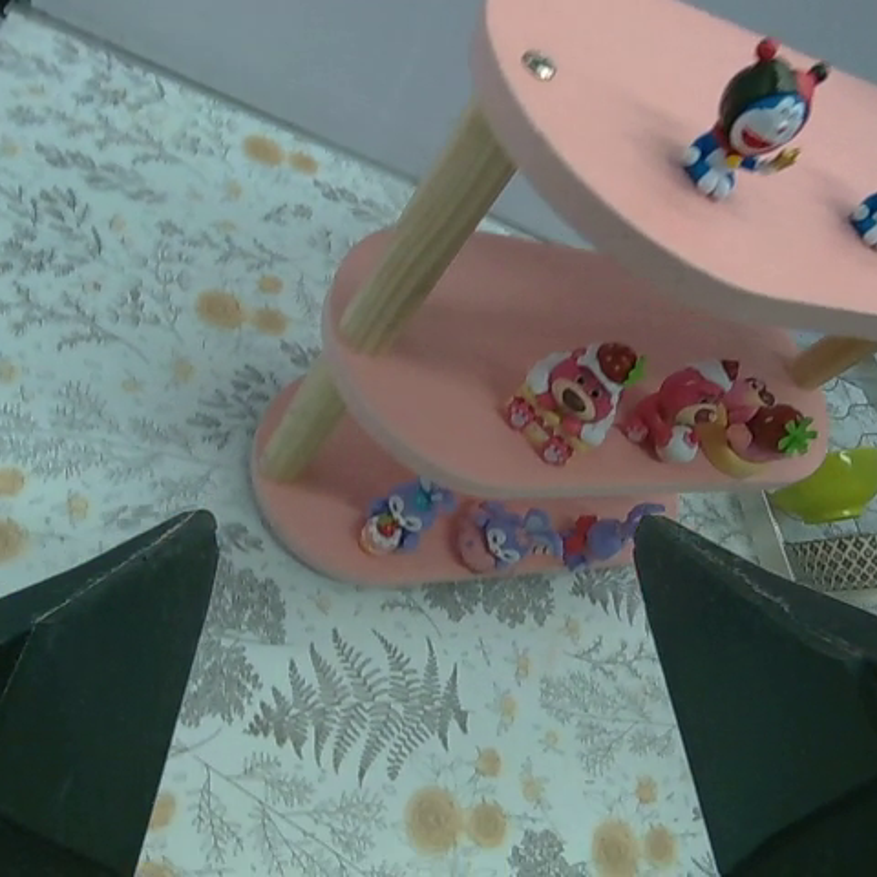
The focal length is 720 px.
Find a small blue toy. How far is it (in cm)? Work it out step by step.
Position in the image: (406, 512)
Opposite edges: (383, 498), (421, 535)
Apparent size = √((421 - 383)² + (535 - 498)²) = 53 px
Actual size ≈ 3.6 cm
Distance from the camera = focal length · actual size / apparent size = 720 · 3.6 / 53 = 48.9 cm
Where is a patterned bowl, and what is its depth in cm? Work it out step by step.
Position in the image: (861, 561)
Opposite edges: (852, 534), (856, 589)
Apparent size = √((856 - 852)² + (589 - 534)²) = 55 px
Actual size ≈ 5.1 cm
Distance from the camera = focal length · actual size / apparent size = 720 · 5.1 / 55 = 66.8 cm
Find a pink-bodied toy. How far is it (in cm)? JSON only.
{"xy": [496, 538], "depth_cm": 50.5}
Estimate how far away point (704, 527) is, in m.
0.71
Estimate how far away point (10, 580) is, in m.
0.42
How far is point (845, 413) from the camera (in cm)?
90.6
